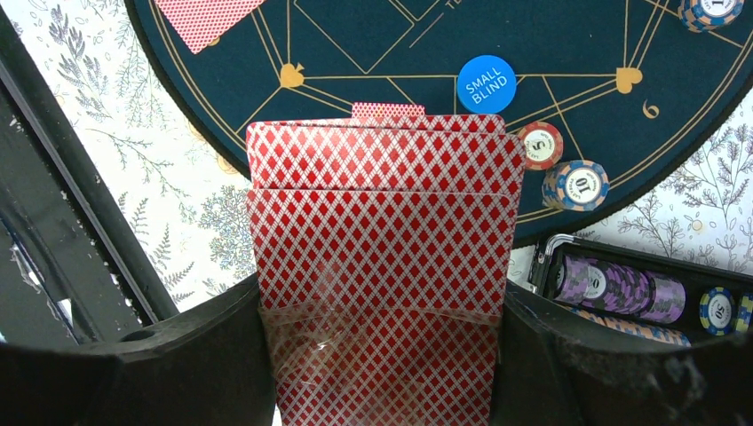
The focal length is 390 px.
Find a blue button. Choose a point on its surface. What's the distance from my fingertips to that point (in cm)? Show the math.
Where the fingertips would meet: at (378, 264), depth ≈ 14.9 cm
Blue button: at (487, 80), depth ≈ 32.6 cm
Forward = object depth - fingertip depth = 32.6 - 14.9 = 17.7 cm
Right of the fingertips ≈ 9.3 cm
Down from the fingertips ≈ -13.5 cm
Straight-line distance = √(forward² + right² + down²) = √(17.7² + 9.3² + (-13.5)²) = 24.1 cm
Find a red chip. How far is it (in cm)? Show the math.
Location: (540, 135)
Opposite edges: (537, 122), (547, 168)
Apparent size = √((547 - 537)² + (168 - 122)²) = 47 px
True size ≈ 3.9 cm
Distance = focal length × true size / apparent size = 390 × 3.9 / 47 = 32.4 cm
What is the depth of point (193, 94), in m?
0.34
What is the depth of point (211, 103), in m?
0.34
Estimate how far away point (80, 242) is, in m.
0.35
